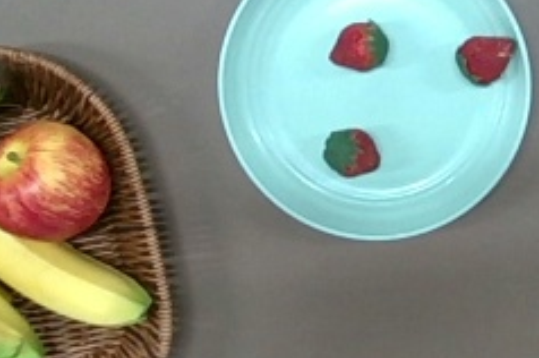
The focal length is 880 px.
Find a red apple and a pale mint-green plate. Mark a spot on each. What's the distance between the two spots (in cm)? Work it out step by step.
Red apple: at (44, 186), depth: about 54.0 cm
Pale mint-green plate: at (451, 134), depth: about 57.4 cm
Offset in the image plane: about 25.6 cm
Depth offset = 57.4 - 54.0 = 3.4 cm
Total distance = sqrt(offset in the image plane^2 + depth offset^2) = sqrt(25.6^2 + 3.4^2) = 25.8 cm
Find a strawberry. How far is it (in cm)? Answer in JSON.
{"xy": [485, 55], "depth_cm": 54.2}
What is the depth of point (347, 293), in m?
0.601
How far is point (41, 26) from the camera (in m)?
0.590
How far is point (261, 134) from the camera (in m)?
0.572
